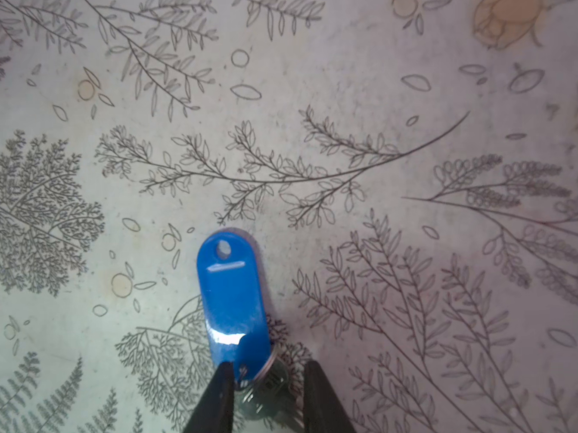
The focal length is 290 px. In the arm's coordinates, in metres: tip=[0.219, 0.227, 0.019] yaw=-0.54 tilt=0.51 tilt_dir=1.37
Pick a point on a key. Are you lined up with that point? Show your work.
Key: pixel (232, 293)
Going straight down, the gripper lands at: (268, 371)
Offset right in the picture: about -0.013 m
Offset up in the picture: about 0.024 m
Picture right, in the arm's axes = (cos(yaw), sin(yaw)) = (cos(-0.54), sin(-0.54)) = (0.858, -0.514)
Picture up, in the arm's axes = (-sin(yaw), cos(yaw)) = (0.514, 0.858)
Move = offset right * picture right + offset up * picture up = -0.013 * (0.858, -0.514) + 0.024 * (0.514, 0.858) = (0.001, 0.027) m
Goal = tip + move = (0.219, 0.227) + (0.001, 0.027) = (0.220, 0.254) m
Distance to move = sqrt(0.001^2 + 0.027^2) = 0.027 m
Lined up (within 0.02 m)? 0.027 >= 0.02, so no
